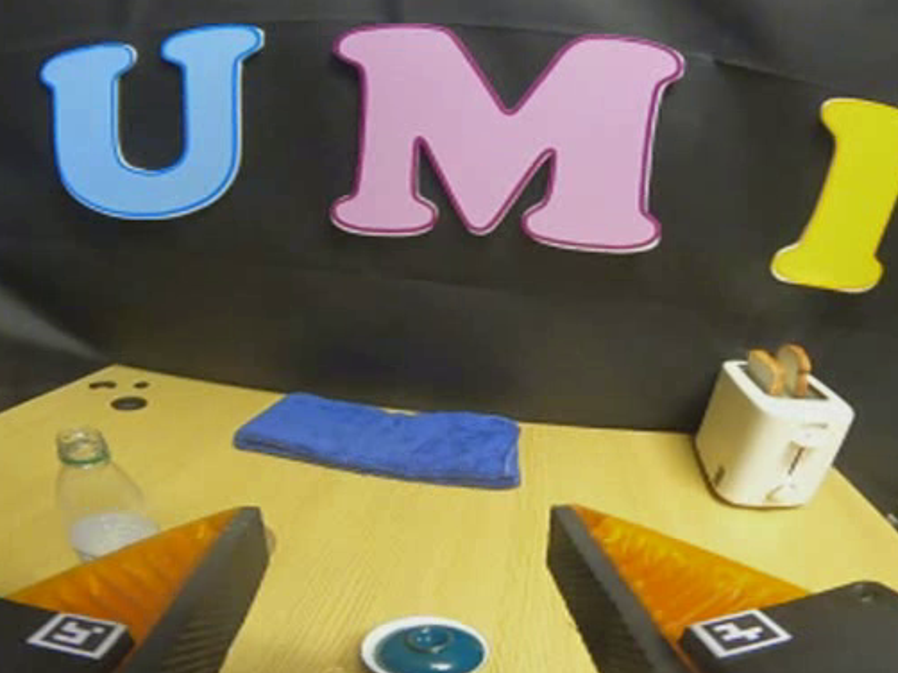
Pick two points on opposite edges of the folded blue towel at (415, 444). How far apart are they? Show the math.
Actual span: about 36.1 cm
Edges: (243, 425), (517, 456)
Span in pixels = sqrt((517 - 243)^2 + (456 - 425)^2) = 276 px
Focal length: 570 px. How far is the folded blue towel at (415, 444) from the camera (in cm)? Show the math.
Distance = focal length * actual span / span in pixels = 570 * 36.1 / 276 = 74.6 cm
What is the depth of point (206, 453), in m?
0.683
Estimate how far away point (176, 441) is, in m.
0.710
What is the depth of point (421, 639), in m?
0.366
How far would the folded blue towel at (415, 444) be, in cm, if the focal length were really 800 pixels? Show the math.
Distance = focal length * actual span / span in pixels = 800 * 36.1 / 276 = 104.6 cm
